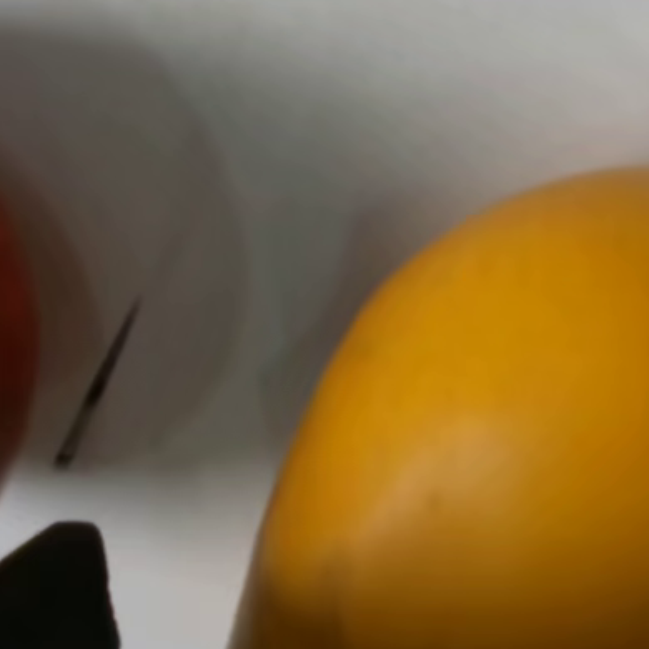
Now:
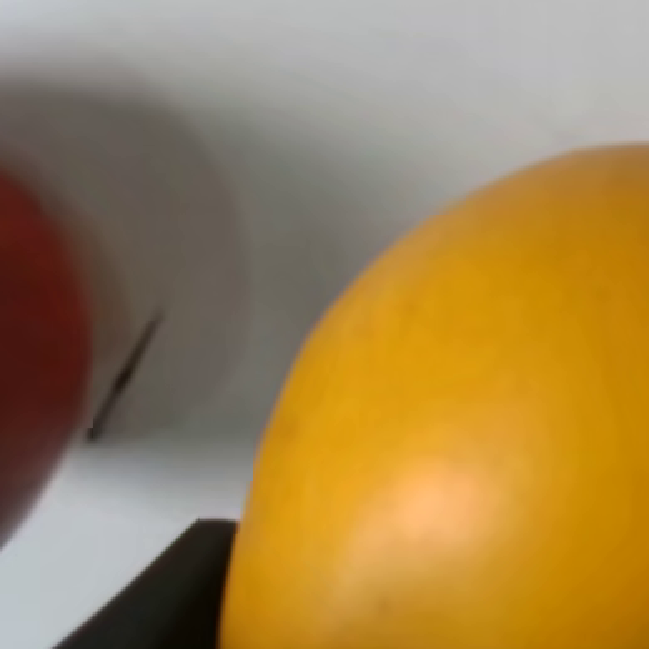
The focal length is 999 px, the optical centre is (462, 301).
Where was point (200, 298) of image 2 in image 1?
[181, 293]
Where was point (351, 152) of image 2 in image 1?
[363, 102]
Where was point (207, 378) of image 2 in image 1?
[193, 392]
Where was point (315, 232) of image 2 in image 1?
[320, 207]
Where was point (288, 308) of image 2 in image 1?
[289, 306]
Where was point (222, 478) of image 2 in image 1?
[216, 514]
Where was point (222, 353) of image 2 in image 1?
[210, 361]
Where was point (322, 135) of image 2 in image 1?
[324, 80]
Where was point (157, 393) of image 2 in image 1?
[134, 410]
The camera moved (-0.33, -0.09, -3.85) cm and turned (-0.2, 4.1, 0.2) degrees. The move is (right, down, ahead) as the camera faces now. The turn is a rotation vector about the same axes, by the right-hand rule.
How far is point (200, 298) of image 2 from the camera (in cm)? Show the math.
Match in image 1: (181, 293)
Lens distortion: small
Corrected for the turn = (181, 293) rotated by (0.2, -4.1, -0.2) degrees = (102, 290)
Shift in x = 102 - 200 = -98 px
Pixels from centre = 102 - 462 = -360 px
Depth = (focal length * move right - pixels from centre * move ahead) / shift = (999 * (-0.33) - (-360) * (-3.85)) / (-98) = (-329.67 - 1386) / (-98) = -1715.67 / (-98) = 17.5 cm
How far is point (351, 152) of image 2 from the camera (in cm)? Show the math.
Match in image 1: (363, 102)
Lens distortion: small
Corrected for the turn = (363, 102) rotated by (0.2, -4.1, -0.2) degrees = (289, 97)
Shift in x = 289 - 351 = -62 px
Pixels from centre = 289 - 462 = -173 px
Depth = (focal length * move right - pixels from centre * move ahead) / shift = (999 * (-0.33) - (-173) * (-3.85)) / (-62) = (-329.67 - 666.05) / (-62) = -995.72 / (-62) = 16.1 cm
